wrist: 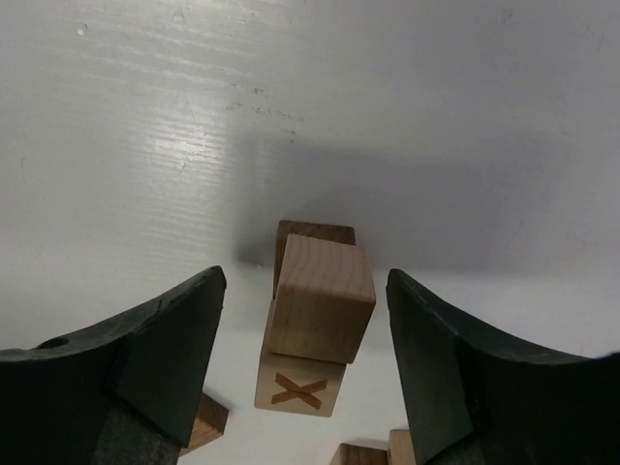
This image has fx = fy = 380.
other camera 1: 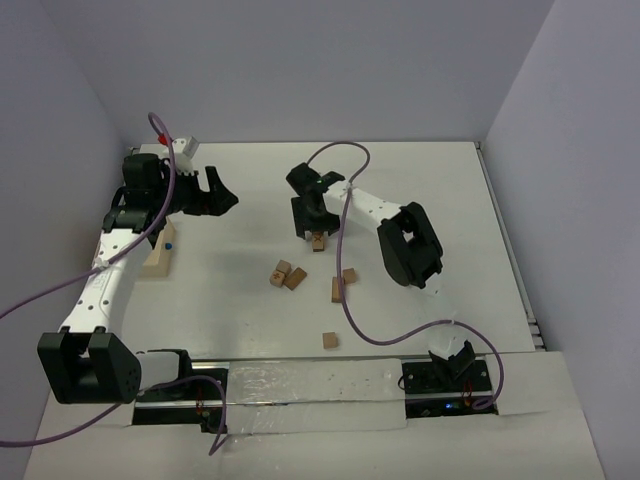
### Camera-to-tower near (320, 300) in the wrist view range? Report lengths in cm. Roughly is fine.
12 cm.

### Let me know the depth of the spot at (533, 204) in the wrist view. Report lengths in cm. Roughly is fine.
15 cm.

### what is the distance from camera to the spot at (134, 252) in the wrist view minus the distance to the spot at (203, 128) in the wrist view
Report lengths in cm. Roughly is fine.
3 cm.

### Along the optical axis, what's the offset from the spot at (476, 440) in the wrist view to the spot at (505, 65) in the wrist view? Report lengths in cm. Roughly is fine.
5 cm.

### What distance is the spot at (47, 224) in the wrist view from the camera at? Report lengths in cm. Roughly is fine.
15 cm.

